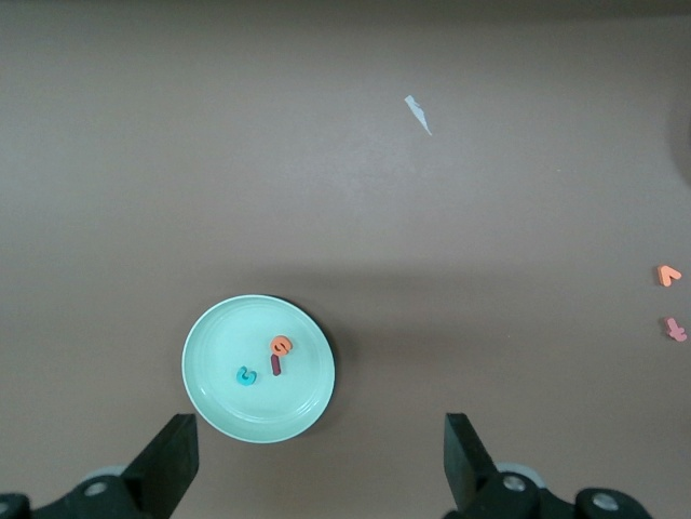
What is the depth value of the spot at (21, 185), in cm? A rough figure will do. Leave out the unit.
54
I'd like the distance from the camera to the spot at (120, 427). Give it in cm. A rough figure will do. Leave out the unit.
58
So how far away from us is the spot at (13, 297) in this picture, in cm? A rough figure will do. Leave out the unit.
56
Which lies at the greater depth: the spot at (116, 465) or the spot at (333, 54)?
spot at (116, 465)
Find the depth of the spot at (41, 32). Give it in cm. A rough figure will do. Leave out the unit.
51
